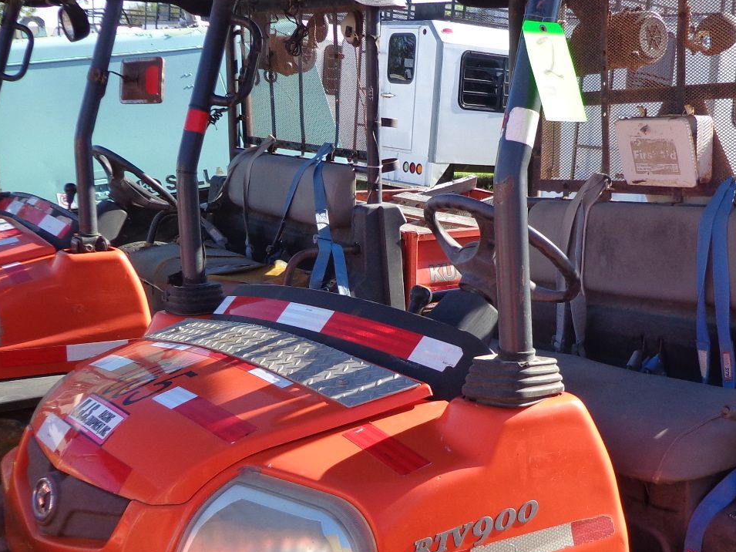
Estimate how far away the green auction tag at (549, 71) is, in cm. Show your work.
Edges: (540, 21), (566, 122)
True size ≈ 20.0 cm
Apparent size = √((566 − 540)² + (122 − 21)²) = 104 px
Focal length ≈ 1050 px
Depth = focal length × true size / apparent size = 1050 × 20.0 / 104 = 201.9 cm
